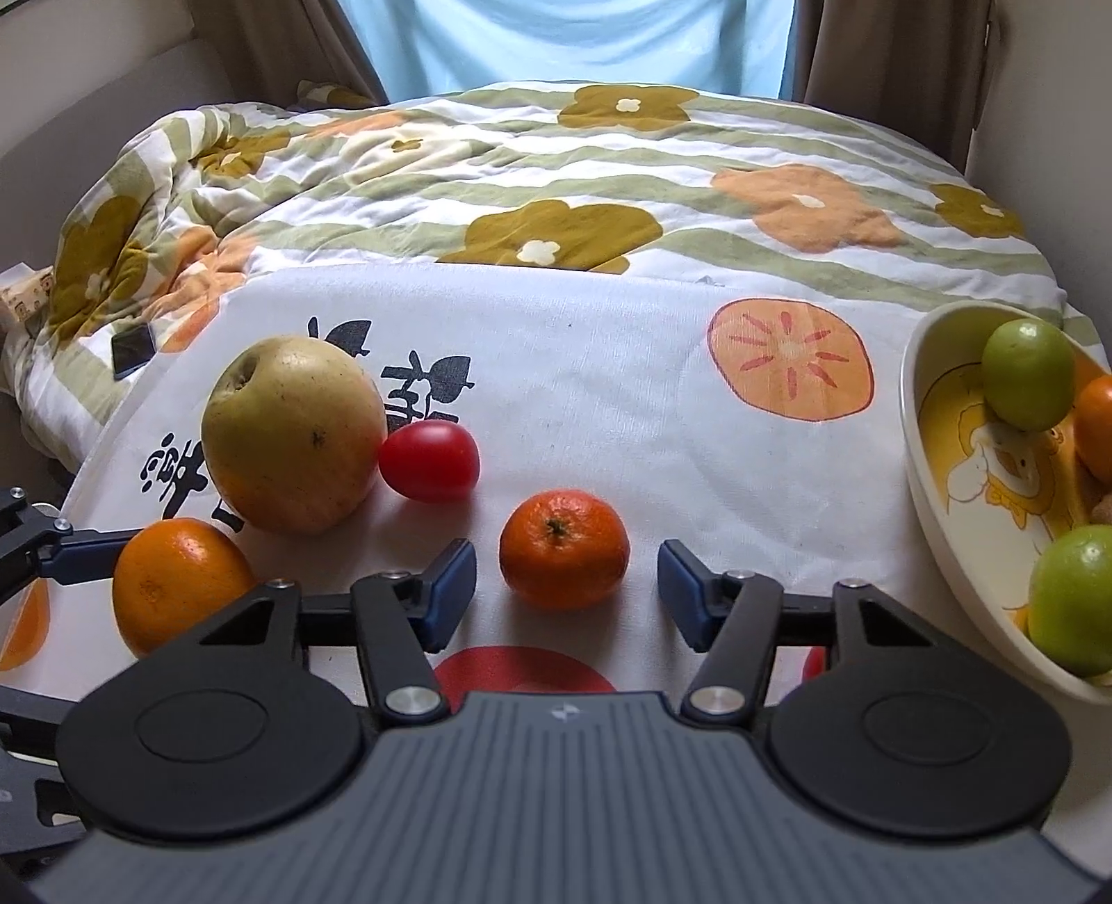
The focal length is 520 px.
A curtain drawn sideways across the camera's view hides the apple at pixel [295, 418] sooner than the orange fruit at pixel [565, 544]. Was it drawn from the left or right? left
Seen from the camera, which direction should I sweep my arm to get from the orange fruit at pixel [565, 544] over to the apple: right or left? left
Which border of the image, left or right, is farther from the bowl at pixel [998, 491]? left
